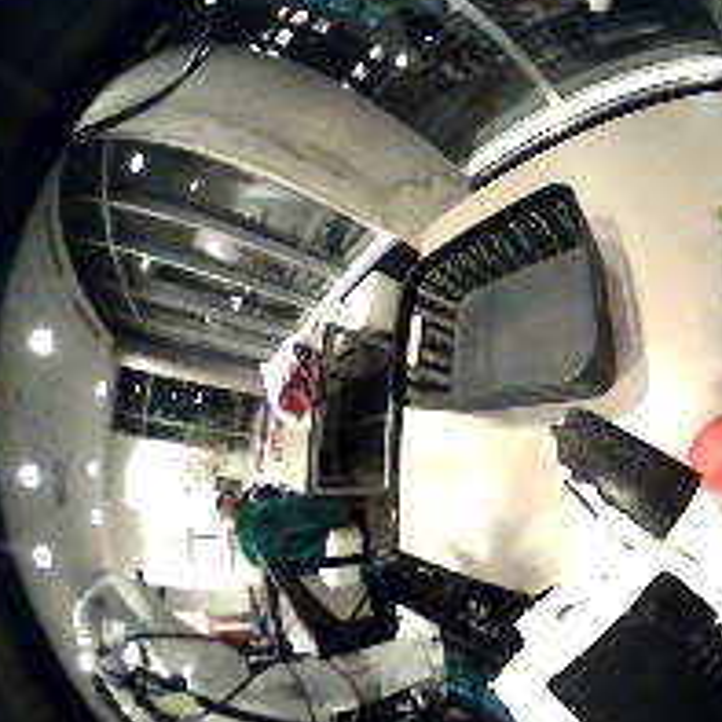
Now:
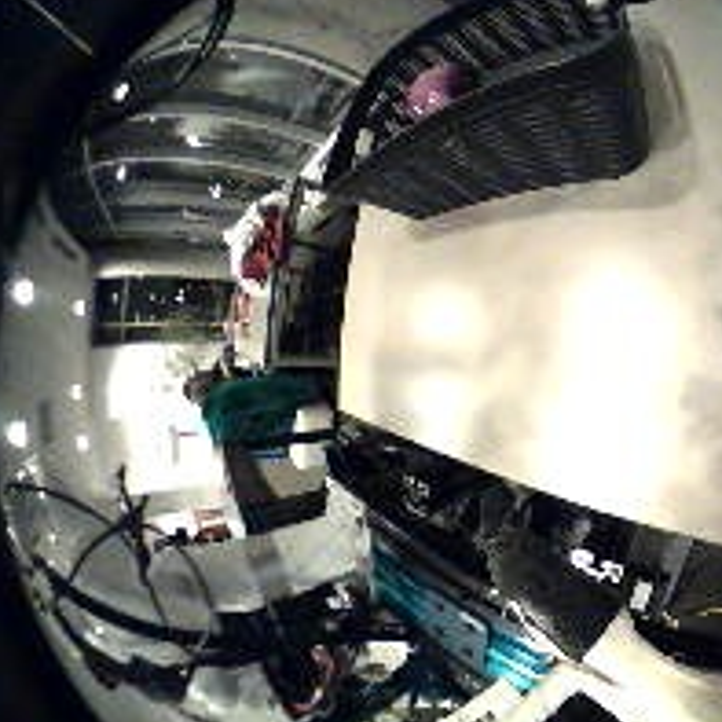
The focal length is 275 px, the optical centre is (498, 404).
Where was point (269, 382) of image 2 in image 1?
[303, 505]
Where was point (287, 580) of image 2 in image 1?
[377, 688]
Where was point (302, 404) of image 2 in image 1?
[332, 527]
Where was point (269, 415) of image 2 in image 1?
[302, 536]
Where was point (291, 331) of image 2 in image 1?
[318, 454]
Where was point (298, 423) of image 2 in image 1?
[331, 545]
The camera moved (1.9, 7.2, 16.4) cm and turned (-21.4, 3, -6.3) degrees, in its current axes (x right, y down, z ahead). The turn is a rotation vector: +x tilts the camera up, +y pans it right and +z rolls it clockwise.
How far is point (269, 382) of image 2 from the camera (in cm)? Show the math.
Same point in image 1: (303, 505)
Lens distortion: too large to triangulate
Depth ≈ 149.1 cm
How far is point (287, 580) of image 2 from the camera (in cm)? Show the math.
Same point in image 1: (377, 688)
Lens distortion: too large to triangulate
Depth ≈ 26.1 cm
